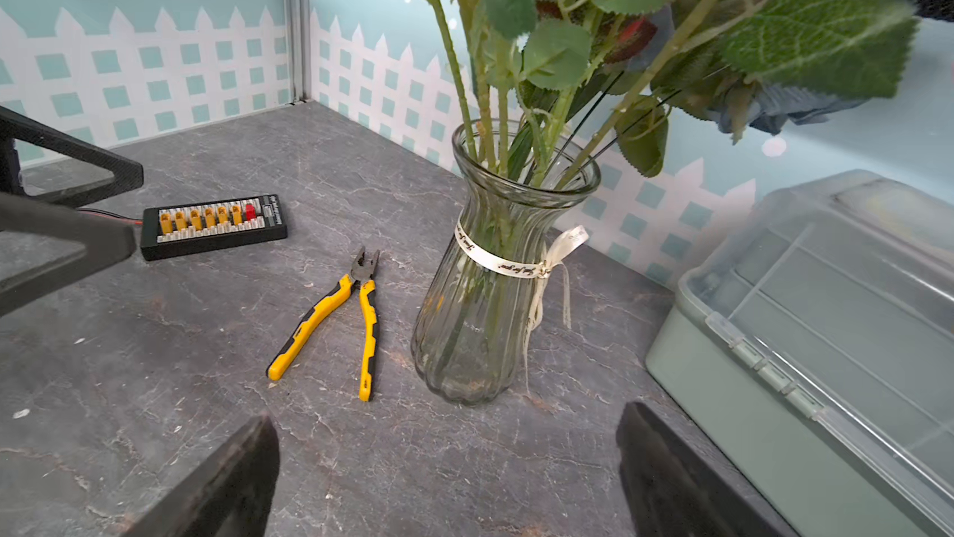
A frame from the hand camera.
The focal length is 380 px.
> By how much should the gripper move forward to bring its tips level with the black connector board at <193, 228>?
Approx. 31.8 cm.
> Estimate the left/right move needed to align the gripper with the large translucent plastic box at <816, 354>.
Right: 27.3 cm.
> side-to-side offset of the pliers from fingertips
Left: 9.1 cm.
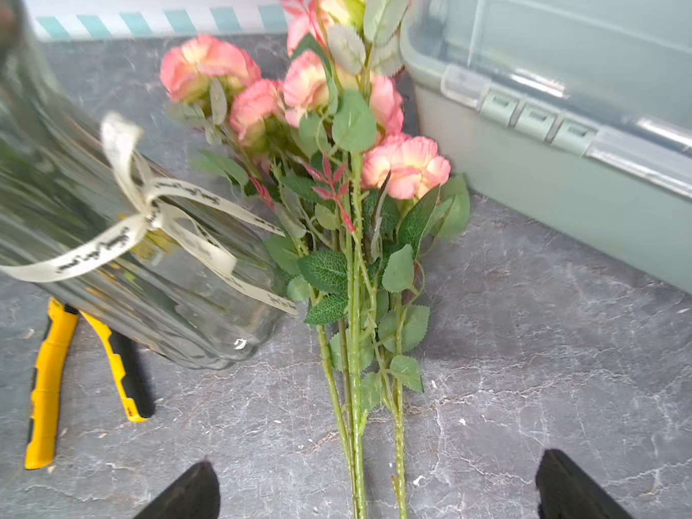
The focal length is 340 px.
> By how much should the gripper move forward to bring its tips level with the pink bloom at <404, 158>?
Approx. 18.3 cm.
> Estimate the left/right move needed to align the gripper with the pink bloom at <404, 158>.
Right: 2.0 cm.
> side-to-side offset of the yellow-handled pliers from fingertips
Left: 25.7 cm.
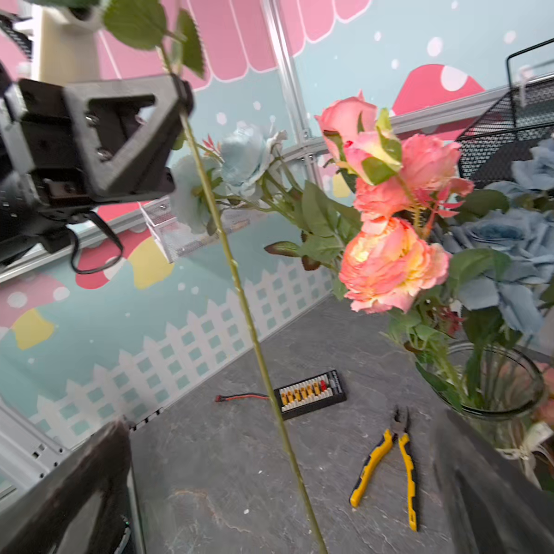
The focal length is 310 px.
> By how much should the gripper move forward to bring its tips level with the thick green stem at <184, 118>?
Approx. 14.1 cm.
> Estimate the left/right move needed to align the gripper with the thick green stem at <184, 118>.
Left: 5.6 cm.
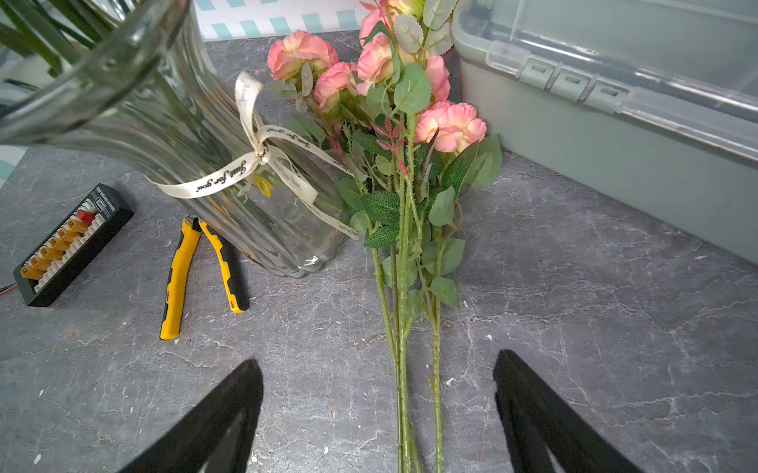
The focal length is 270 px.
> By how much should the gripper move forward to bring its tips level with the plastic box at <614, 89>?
Approx. 10.6 cm.
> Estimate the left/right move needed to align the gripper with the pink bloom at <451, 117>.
Right: 6.4 cm.
